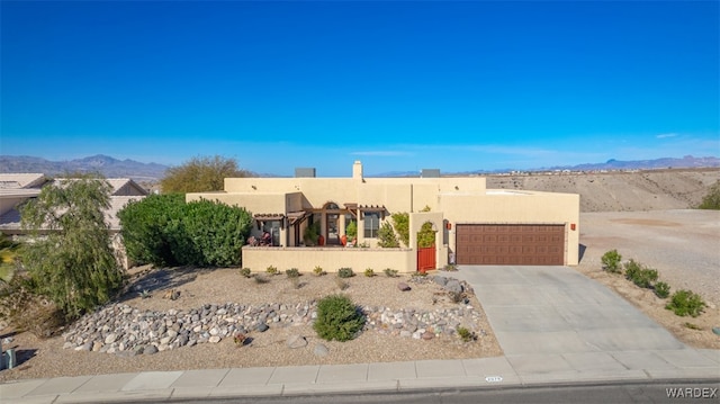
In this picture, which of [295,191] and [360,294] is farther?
[295,191]

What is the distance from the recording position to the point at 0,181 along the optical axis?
34.9m

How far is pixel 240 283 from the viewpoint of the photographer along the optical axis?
17.0m

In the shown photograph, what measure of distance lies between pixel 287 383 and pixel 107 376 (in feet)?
17.0

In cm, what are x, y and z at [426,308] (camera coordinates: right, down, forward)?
(233, 371, 1415)

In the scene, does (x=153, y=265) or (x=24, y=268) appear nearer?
(x=24, y=268)

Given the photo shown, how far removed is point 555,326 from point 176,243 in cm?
1618

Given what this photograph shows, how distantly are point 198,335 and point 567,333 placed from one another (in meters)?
11.7

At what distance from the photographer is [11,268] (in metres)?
13.0

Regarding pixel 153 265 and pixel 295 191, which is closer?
pixel 153 265

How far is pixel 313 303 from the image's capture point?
1464cm

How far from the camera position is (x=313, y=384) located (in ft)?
33.8

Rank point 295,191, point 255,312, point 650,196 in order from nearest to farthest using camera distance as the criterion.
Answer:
point 255,312 → point 295,191 → point 650,196

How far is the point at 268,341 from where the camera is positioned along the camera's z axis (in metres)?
12.8

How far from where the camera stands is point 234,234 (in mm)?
19000

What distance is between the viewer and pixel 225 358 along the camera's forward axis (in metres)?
12.0

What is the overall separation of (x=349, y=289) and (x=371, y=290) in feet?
2.93

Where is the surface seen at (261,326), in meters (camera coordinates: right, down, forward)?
(-3.25, 4.13, 13.46)

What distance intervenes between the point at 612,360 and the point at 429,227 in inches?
365

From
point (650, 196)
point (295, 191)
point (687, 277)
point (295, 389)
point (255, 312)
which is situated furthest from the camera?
point (650, 196)

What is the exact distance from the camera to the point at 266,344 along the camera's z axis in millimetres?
12594

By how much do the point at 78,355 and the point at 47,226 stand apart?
5098 millimetres

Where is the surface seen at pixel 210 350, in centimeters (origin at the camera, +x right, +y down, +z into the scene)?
(-456, 455, 1247)
